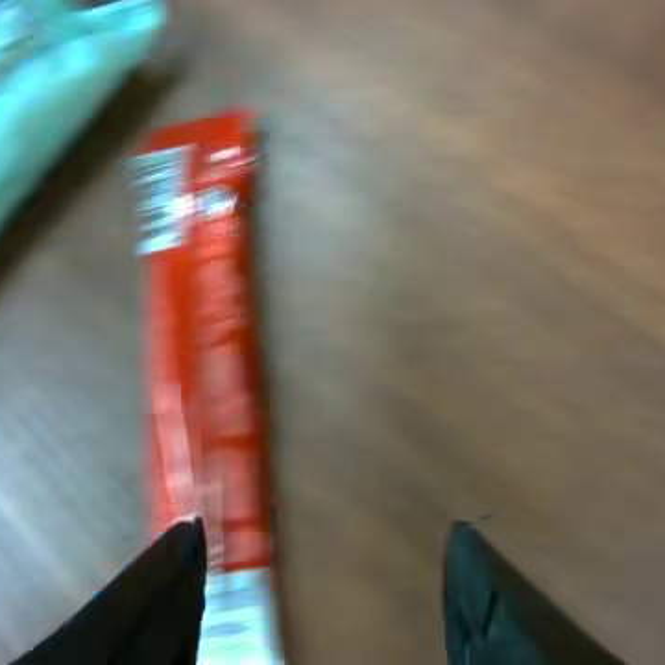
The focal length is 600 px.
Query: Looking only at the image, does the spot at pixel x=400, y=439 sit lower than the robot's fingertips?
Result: no
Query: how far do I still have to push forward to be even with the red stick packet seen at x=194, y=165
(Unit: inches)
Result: 3.9 in
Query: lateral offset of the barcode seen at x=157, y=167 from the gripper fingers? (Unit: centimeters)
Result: 4.8 cm to the left
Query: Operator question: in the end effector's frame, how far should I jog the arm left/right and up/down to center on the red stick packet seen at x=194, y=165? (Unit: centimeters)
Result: 3.6 cm to the left, 4.4 cm up
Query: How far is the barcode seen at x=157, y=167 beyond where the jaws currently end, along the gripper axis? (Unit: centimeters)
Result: 10.2 cm
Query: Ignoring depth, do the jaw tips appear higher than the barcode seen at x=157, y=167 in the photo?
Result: no
